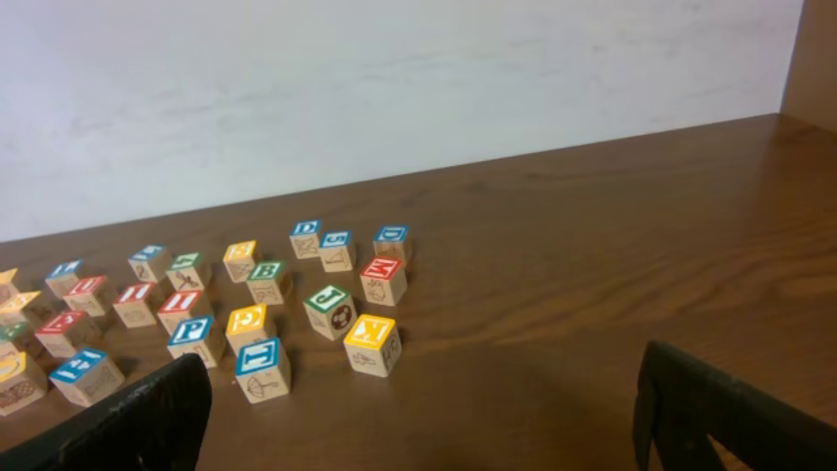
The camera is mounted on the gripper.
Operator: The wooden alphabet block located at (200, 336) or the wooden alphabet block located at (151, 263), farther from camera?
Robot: The wooden alphabet block located at (151, 263).
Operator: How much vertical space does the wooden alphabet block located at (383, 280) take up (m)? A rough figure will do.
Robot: 0.03 meters.
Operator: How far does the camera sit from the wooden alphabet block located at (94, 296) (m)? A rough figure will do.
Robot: 0.42 meters.
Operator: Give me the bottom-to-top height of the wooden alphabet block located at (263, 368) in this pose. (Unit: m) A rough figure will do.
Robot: 0.03 meters.
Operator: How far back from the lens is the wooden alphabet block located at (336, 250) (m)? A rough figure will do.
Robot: 0.42 meters.
